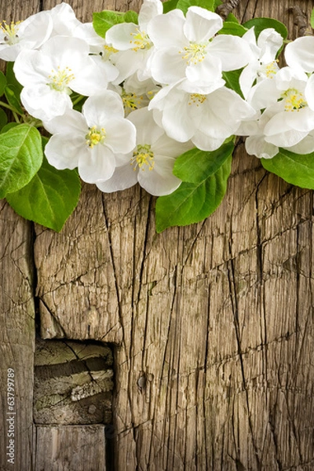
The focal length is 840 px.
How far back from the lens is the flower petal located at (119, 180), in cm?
approx. 40 cm

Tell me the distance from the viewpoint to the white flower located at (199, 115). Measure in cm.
approx. 39 cm

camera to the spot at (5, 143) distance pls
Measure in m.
approx. 0.38 m

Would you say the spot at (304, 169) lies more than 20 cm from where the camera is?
yep

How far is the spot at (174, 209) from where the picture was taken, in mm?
approx. 404 mm

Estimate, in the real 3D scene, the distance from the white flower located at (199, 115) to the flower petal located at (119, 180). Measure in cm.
approx. 5 cm

